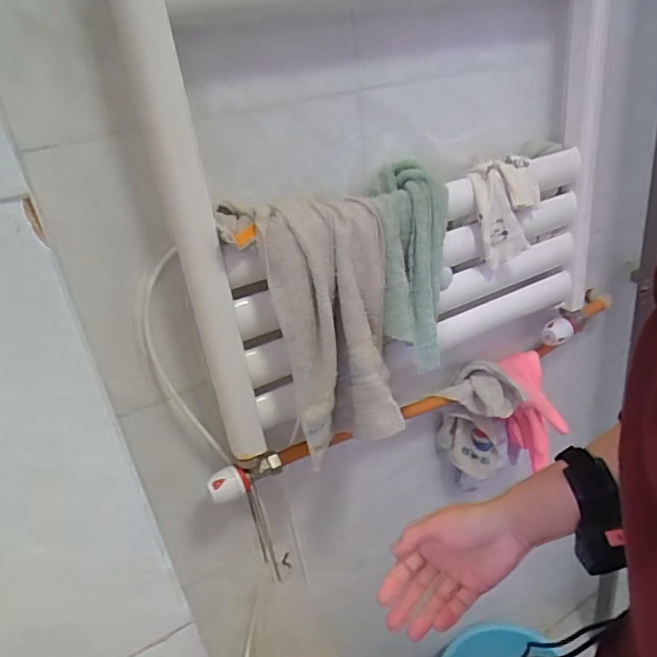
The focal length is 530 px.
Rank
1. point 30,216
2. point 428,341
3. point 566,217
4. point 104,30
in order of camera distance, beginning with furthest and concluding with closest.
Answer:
point 566,217, point 428,341, point 104,30, point 30,216

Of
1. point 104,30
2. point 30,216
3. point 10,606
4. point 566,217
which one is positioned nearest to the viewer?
point 30,216

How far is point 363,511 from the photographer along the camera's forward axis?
2.939 feet

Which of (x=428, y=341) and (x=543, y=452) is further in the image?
(x=543, y=452)

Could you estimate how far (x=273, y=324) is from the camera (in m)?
0.642

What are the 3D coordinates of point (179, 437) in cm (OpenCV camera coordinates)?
(-19.1, 13.9, 68.7)

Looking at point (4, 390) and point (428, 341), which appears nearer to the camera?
point (4, 390)

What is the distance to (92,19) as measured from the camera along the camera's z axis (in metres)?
0.491

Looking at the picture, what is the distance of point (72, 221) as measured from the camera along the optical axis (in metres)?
0.550

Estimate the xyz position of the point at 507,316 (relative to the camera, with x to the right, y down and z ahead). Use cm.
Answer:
(28.2, -1.8, 83.9)

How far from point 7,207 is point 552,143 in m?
0.762

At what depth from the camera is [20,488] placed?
0.930ft

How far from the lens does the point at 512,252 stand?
741mm

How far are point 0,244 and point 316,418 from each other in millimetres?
428

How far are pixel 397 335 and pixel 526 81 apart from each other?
42.6 cm

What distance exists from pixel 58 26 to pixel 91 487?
418mm

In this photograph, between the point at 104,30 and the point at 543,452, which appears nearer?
the point at 104,30

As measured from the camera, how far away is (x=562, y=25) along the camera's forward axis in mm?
734

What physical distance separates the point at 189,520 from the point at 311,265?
0.397 meters

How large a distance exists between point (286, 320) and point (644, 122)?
729 mm

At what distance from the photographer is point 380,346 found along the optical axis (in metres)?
0.683

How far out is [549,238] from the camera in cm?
82.5

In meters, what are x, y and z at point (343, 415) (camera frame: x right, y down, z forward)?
(0.019, 0.113, 0.697)
